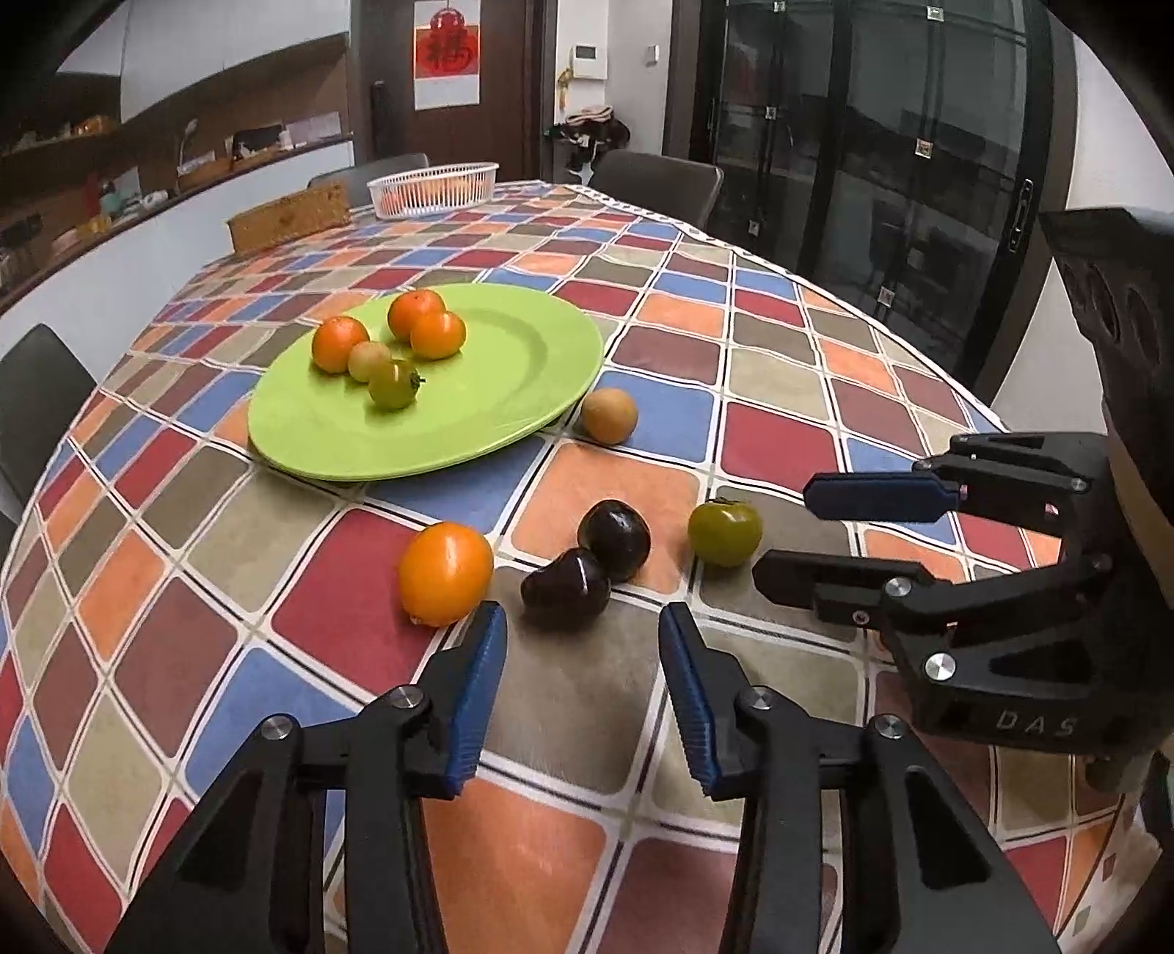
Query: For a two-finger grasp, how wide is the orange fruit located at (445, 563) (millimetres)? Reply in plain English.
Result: For the orange fruit located at (445, 563), the width is 30 mm.
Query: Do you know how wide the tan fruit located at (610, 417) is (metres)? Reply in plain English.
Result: To grasp the tan fruit located at (610, 417), the gripper must open about 0.027 m.
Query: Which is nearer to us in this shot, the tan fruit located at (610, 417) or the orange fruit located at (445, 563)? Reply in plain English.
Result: Comparing the tan fruit located at (610, 417) with the orange fruit located at (445, 563), the nearer to the camera is the orange fruit.
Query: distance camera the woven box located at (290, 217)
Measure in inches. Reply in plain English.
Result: The camera sees the woven box located at (290, 217) at a depth of 23.2 in.
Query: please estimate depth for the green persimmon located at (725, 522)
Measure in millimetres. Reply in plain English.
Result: The camera is separated from the green persimmon located at (725, 522) by 154 mm.
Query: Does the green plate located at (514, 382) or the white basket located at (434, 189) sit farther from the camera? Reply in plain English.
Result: Between the green plate located at (514, 382) and the white basket located at (434, 189), the greater distance from the camera belongs to the white basket.
